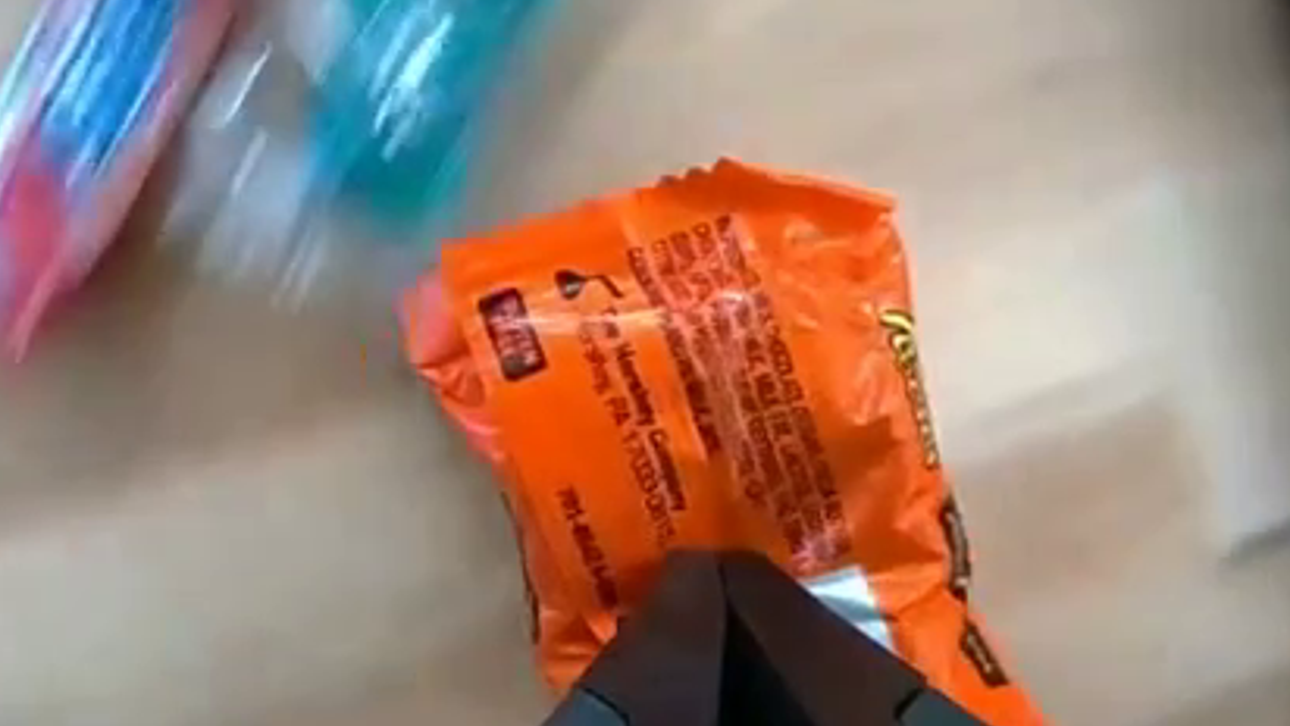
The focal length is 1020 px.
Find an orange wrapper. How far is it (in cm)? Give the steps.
Pixel: (681, 502)
Edge pixels: (528, 571), (937, 444)
Span in the image = √((937 − 528)² + (571 − 444)²) = 428 px
True span ≈ 4.3 cm
Depth = focal length × true span ÷ span in the image = 1020 × 4.3 ÷ 428 = 10.2 cm
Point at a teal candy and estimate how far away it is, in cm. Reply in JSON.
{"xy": [436, 4], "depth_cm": 10.2}
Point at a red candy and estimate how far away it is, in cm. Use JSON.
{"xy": [79, 89], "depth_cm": 10.1}
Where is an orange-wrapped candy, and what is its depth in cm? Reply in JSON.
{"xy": [696, 367], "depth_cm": 9.9}
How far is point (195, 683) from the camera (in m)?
0.11
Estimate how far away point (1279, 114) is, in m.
0.11
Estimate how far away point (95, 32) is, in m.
0.10
